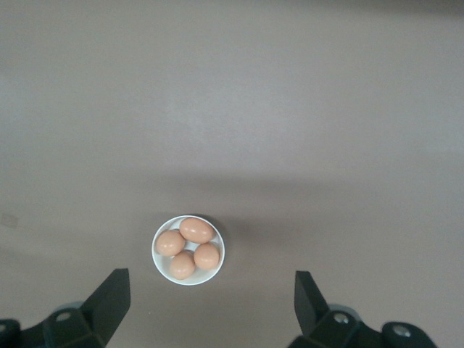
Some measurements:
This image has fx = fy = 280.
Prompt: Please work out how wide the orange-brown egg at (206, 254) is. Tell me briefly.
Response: About 1.6 inches, judging by the image.

